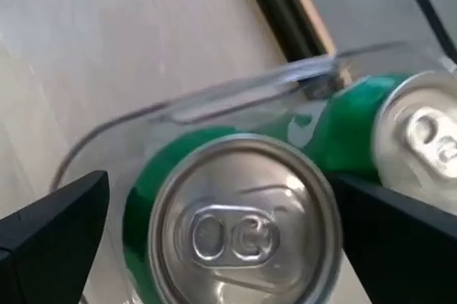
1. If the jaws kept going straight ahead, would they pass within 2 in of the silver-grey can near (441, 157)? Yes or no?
no
